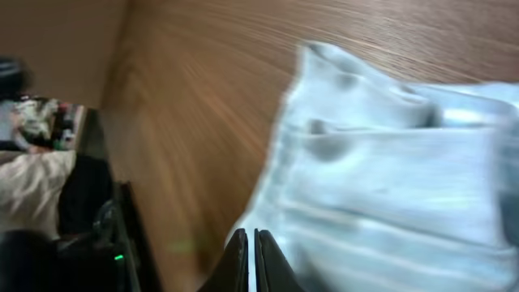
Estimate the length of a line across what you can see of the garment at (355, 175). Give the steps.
True size ≈ 12.5 cm
Opposite edges: (271, 147), (501, 224)
Size in pixels = sqrt((501 - 271)^2 + (224 - 147)^2) = 243 px
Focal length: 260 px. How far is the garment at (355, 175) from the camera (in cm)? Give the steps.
Distance from the camera = focal length * true size / size in pixels = 260 * 12.5 / 243 = 13.4 cm
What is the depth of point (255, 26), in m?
0.23
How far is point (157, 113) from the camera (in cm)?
37.2
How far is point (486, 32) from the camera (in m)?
0.11
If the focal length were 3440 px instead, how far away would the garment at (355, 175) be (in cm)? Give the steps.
Distance from the camera = focal length * true size / size in pixels = 3440 * 12.5 / 243 = 177.0 cm
